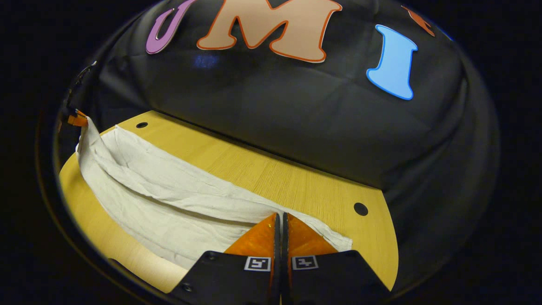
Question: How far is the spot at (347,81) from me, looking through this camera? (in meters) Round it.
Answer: Looks like 0.26 m.

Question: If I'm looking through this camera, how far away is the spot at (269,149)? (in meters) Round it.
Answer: The spot at (269,149) sits about 0.45 m away.

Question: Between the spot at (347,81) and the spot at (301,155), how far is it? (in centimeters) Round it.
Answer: ~26 cm

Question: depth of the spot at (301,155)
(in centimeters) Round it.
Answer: Looks like 42 cm.

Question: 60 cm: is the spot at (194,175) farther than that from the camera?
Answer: No.

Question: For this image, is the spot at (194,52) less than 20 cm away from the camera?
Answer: No.

